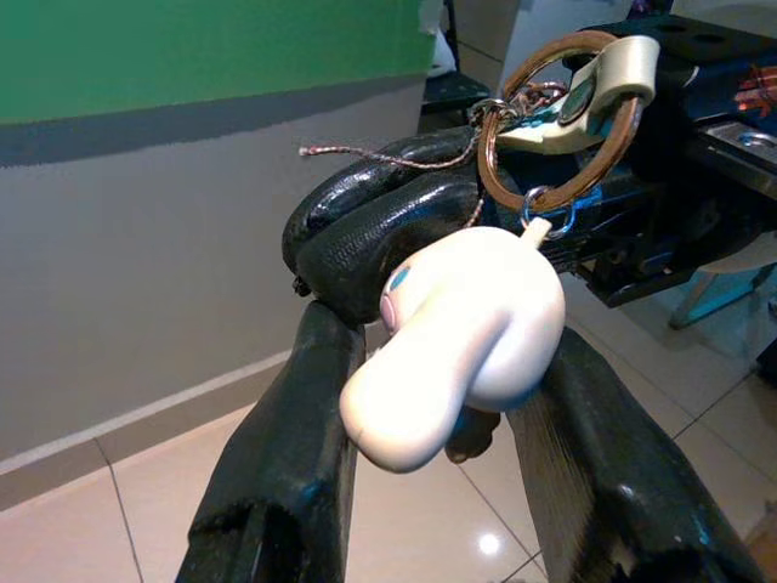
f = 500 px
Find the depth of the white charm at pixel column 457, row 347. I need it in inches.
roughly 2.6 inches
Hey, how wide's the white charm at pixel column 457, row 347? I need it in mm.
roughly 37 millimeters
